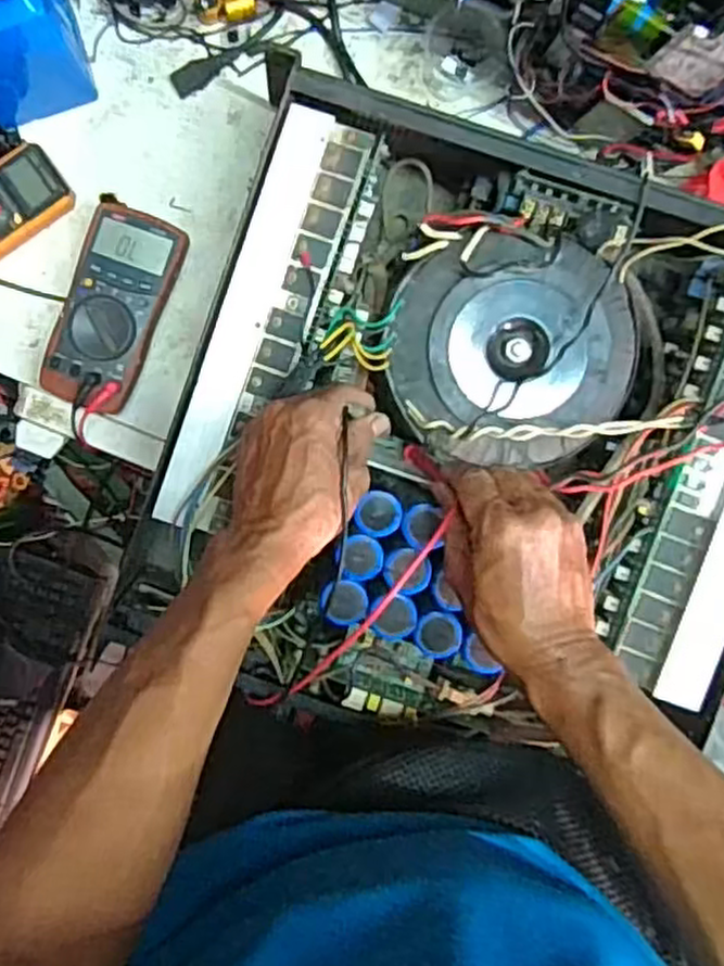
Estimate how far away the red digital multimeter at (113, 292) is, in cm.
68.1
